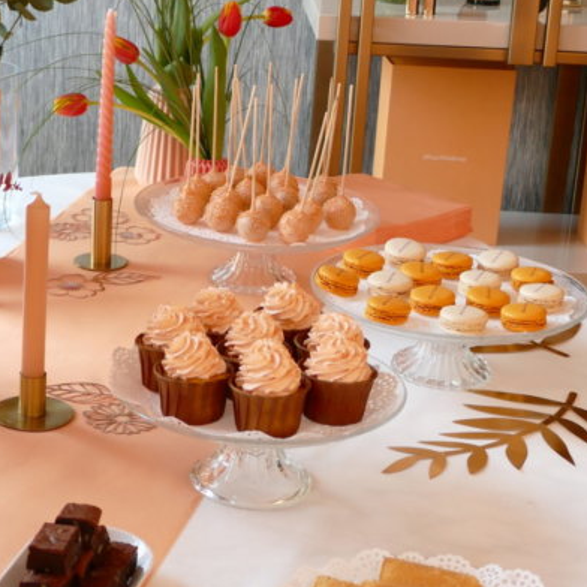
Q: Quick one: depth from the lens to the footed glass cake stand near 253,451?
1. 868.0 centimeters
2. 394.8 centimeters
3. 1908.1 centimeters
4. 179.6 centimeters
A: 4.
